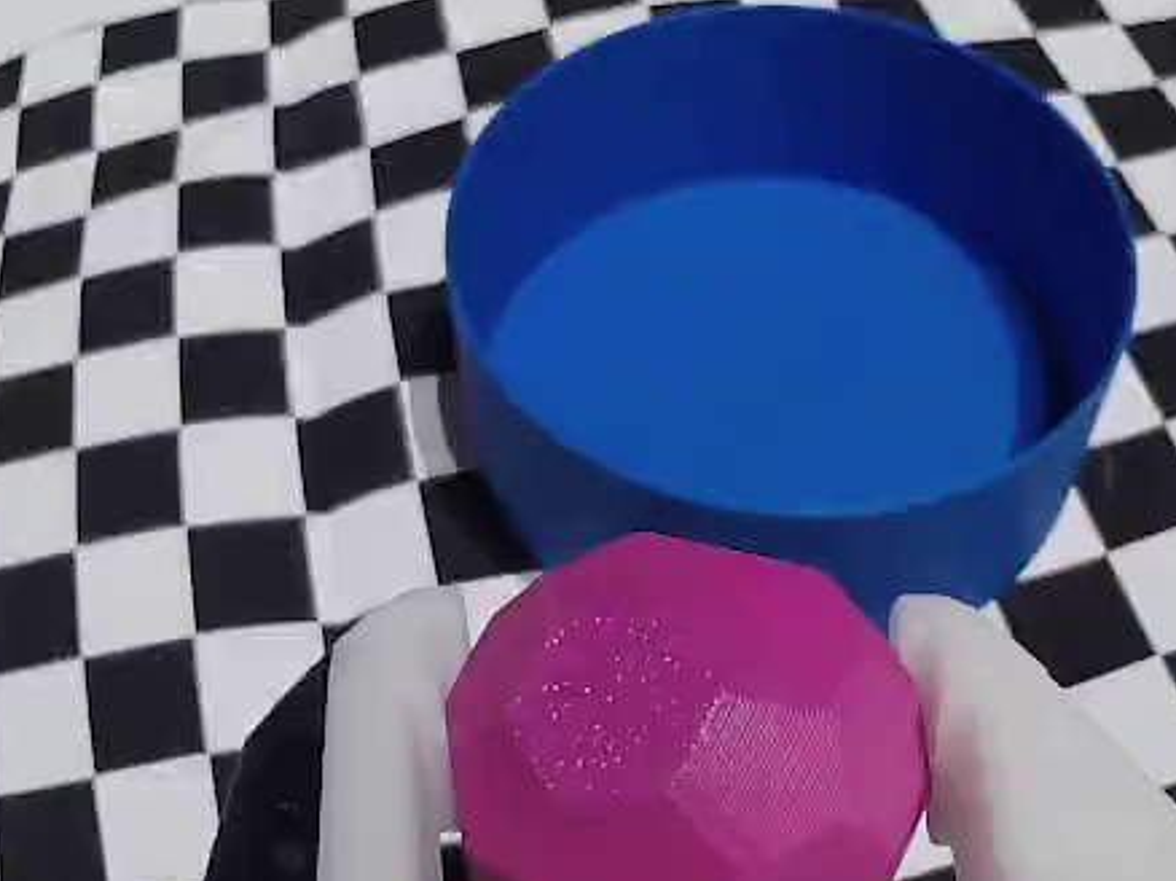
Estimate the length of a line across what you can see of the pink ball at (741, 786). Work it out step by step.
Actual size ≈ 3.5 cm
Edge pixels: (450, 728), (916, 821)
Apparent size = √((916 - 450)² + (821 - 728)²) = 475 px
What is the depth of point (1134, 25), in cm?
30.4
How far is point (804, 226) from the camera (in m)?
0.263
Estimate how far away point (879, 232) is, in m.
0.263
